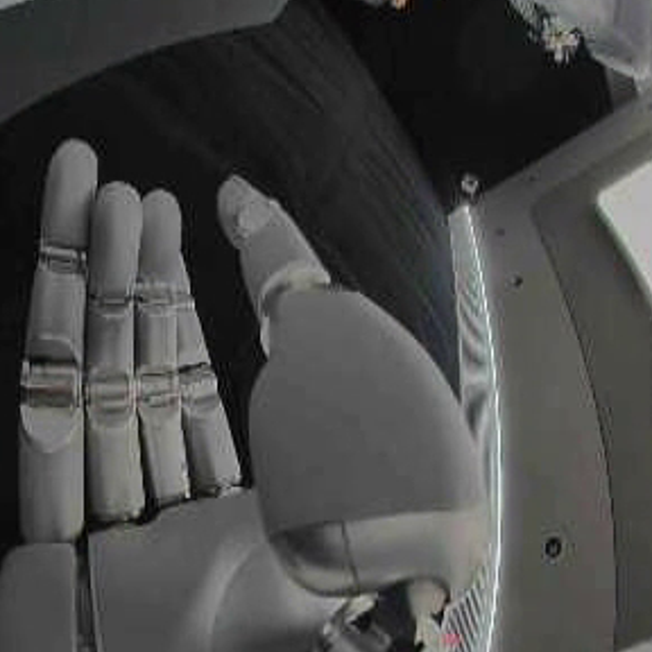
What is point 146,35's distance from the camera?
264mm

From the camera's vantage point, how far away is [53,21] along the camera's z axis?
0.417ft

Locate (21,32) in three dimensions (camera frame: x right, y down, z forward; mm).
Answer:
(-211, -183, 105)

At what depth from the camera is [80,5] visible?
143 millimetres

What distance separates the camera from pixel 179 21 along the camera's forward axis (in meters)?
0.307

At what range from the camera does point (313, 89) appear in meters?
1.400

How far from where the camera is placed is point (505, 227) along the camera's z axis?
251.4cm

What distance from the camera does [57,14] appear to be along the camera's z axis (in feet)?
0.416

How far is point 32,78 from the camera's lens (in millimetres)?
145

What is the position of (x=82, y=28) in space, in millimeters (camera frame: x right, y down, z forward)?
(-206, -227, 164)

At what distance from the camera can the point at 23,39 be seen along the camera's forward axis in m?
0.111
